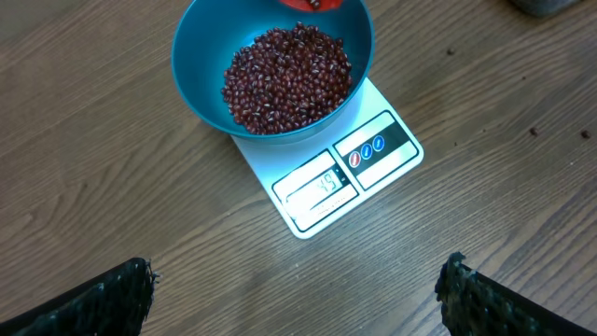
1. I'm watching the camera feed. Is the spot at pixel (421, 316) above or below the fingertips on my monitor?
The spot at pixel (421, 316) appears below the fingertips in the photo.
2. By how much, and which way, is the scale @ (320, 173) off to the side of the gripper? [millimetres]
21 millimetres to the right or so.
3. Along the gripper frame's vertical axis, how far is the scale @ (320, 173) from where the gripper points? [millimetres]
The TCP, moving up or down in the gripper's frame to center on the scale @ (320, 173), needs to go 63 millimetres down.
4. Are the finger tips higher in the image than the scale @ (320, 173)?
No.
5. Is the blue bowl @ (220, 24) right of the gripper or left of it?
Left, no doubt.
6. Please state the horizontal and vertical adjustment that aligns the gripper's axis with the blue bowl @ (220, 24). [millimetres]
You'd move 77 millimetres to the left and 69 millimetres up.
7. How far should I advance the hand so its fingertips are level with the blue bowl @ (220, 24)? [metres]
Around 0.254 metres forward.
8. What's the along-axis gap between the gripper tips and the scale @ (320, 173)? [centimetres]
19.6 centimetres or so.
